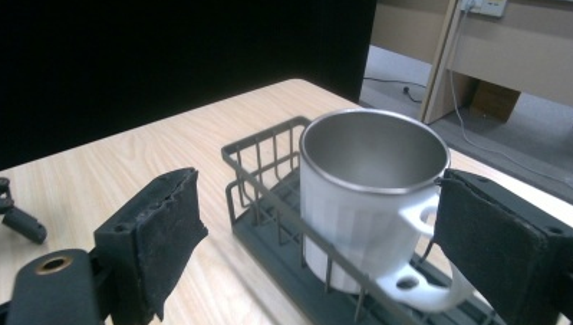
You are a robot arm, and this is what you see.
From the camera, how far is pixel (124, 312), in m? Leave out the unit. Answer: 0.067
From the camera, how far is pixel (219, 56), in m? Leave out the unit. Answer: 1.007
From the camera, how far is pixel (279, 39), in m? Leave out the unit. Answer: 1.166
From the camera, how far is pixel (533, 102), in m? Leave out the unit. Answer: 1.957
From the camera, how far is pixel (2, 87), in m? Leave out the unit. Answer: 0.660
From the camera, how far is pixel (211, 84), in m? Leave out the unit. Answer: 1.034
